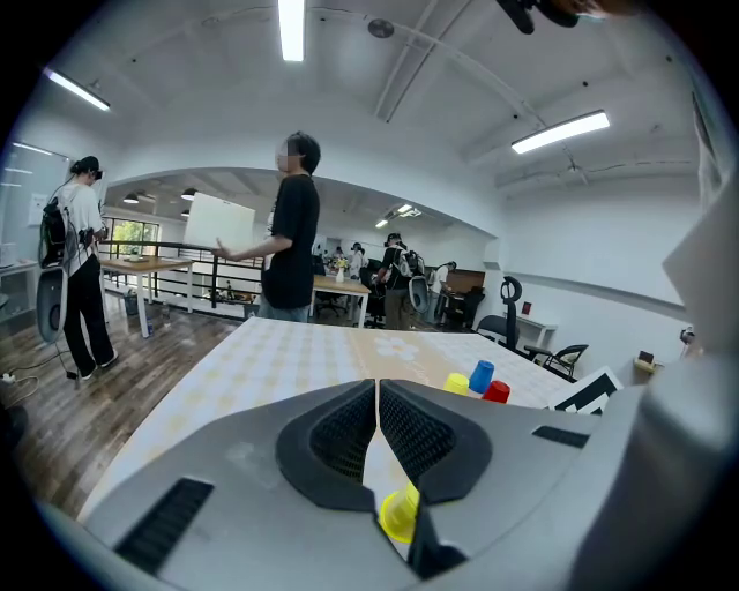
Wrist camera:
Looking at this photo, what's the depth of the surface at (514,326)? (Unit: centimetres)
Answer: About 89.8 cm from the camera.
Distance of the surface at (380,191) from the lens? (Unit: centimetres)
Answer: I'd estimate 219.3 cm.
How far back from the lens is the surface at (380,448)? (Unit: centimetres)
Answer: Somewhere near 22.5 cm.
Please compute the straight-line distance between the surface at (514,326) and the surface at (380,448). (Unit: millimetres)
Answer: Approximately 1094 mm.
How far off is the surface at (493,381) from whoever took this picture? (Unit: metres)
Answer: 0.324 m from the camera.
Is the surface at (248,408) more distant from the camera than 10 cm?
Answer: Yep.
